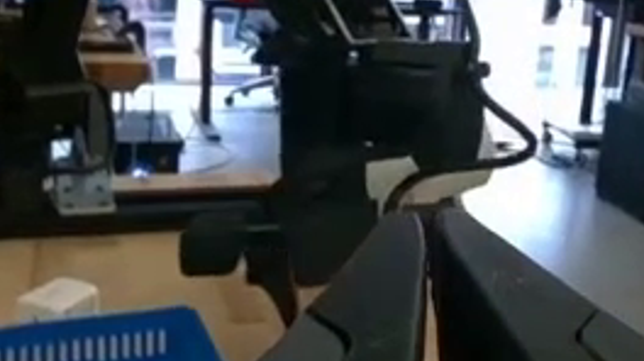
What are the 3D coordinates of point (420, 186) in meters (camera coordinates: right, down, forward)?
(0.061, 0.003, 0.489)

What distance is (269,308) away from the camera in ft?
2.069

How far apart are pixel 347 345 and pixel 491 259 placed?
25mm

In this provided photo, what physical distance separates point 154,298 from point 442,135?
0.983ft

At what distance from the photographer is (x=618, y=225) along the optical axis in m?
3.272

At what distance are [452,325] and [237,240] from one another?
0.441 metres

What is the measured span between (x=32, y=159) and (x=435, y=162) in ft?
1.393

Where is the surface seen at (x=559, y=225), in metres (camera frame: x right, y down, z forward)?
(0.975, 0.182, 3.234)

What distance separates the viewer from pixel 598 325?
72 mm

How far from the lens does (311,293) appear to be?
0.523 m

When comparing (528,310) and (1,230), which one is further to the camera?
(1,230)

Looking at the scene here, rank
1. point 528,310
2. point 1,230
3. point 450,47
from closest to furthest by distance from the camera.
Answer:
point 528,310
point 450,47
point 1,230

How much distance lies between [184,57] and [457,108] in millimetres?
3701

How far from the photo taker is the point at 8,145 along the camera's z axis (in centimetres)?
71.6

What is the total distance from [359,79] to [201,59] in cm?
362.4

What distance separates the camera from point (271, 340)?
58.5cm

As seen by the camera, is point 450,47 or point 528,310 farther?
point 450,47

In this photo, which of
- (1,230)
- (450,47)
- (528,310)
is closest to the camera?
(528,310)

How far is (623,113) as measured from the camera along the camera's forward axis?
343.2 cm

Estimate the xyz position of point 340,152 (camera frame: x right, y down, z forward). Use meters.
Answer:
(0.012, -0.018, 0.487)

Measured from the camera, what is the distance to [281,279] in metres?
0.524

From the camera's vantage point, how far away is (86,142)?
76.1cm
